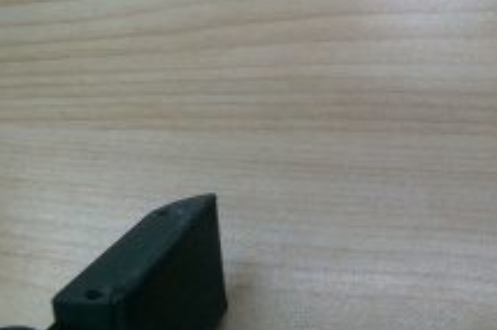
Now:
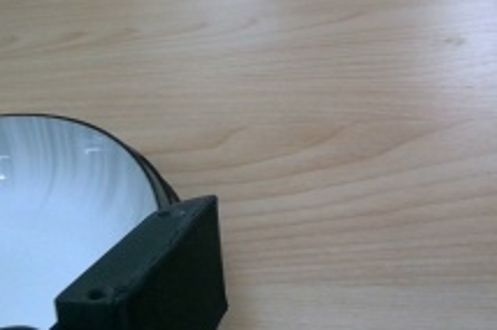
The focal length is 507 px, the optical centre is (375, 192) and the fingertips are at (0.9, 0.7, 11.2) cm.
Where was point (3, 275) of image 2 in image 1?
out of view
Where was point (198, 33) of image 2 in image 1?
out of view
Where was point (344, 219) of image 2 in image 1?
[117, 39]
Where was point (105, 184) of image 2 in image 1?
out of view
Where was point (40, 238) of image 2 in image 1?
out of view
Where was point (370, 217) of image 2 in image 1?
[155, 37]
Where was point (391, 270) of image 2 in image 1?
[168, 109]
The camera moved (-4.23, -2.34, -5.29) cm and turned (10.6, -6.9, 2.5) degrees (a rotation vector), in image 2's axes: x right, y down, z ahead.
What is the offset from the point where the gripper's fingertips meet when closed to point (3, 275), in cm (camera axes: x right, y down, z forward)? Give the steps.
Same point in image 1: out of view, so can't triangulate
Depth by eye ≈ 18.3 cm
Right of the camera ≈ -13.6 cm
Down from the camera ≈ 3.0 cm
From the fingertips = (right, down, depth) − fingertips = (-13.6, 3.0, 18.3) − (0.9, 0.7, 11.2) = (-14.5, 2.3, 7.1) cm
Between the fingers? no
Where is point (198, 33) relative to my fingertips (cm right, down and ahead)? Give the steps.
Same point in image 1: out of view, so can't triangulate
Depth by eye ≈ 30.9 cm
Right of the camera = (x − centre x) × depth / focal length = (198 − 375) × 30.9 / 507 = -10.8 cm
Down from the camera = (y − centre y) × depth / focal length = (33 − 192) × 30.9 / 507 = -9.7 cm
From the fingertips = (right, down, depth) − fingertips = (-10.8, -9.7, 30.9) − (0.9, 0.7, 11.2) = (-11.7, -10.4, 19.7) cm
Between the fingers? no
